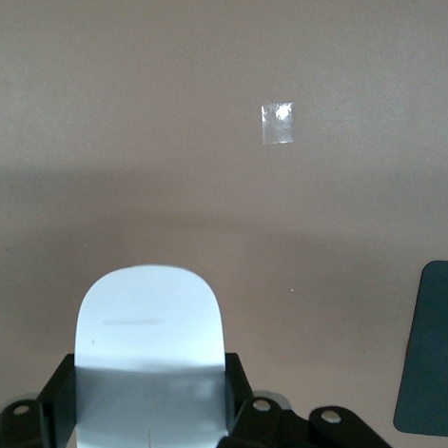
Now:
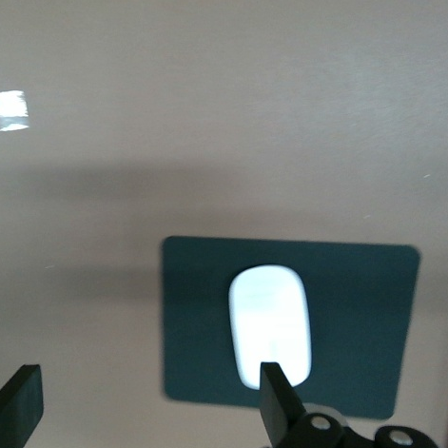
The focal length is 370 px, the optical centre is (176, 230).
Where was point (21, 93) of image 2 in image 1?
[290, 105]
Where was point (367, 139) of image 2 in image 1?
out of view
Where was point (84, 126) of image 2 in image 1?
[360, 144]
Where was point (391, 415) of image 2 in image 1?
out of view
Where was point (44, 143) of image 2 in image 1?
[311, 160]
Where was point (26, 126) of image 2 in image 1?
[293, 141]
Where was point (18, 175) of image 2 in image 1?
[274, 193]
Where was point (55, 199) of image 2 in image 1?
[313, 220]
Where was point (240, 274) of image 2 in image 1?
out of view
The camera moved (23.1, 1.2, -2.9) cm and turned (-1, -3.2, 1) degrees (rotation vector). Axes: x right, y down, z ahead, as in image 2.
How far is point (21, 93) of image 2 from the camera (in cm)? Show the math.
Match in image 1: (290, 105)
Lens distortion: small
With the camera's turn undone = (290, 105) rotated by (1, 3.2, -1) degrees = (312, 93)
Shift in x = 312 - 21 = 291 px
Pixels from centre = 312 - 176 = 136 px
Depth = (focal length * move right - pixels from centre * move ahead) / shift = (370 * 23.1 - 136 * (-2.9)) / 291 = (8547 - (-394.4)) / 291 = 8941.4 / 291 = 30.7 cm
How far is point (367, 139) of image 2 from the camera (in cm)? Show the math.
Match in image 1: out of view, so can't triangulate
Depth: about 27.4 cm
